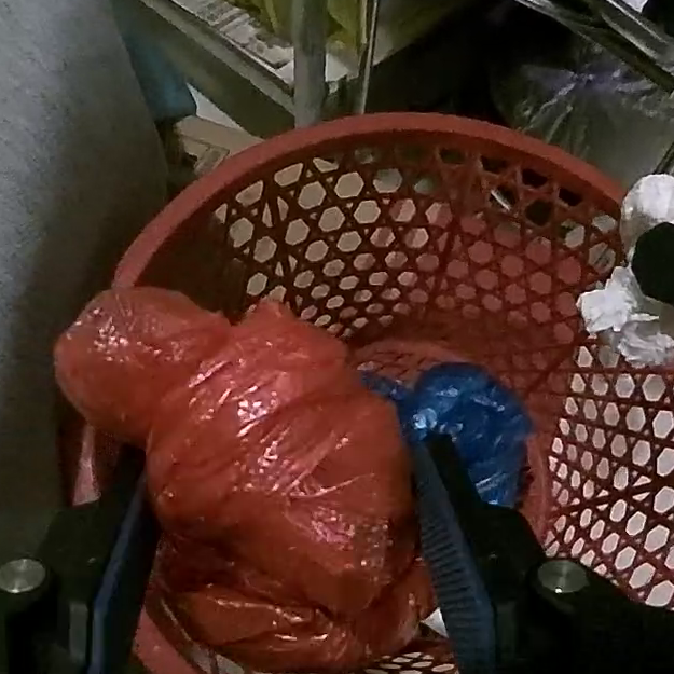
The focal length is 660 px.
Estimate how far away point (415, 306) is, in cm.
33.1
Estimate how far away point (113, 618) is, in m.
0.076
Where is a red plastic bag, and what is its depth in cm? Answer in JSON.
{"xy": [274, 458], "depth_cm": 9.3}
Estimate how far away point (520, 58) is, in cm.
63.3
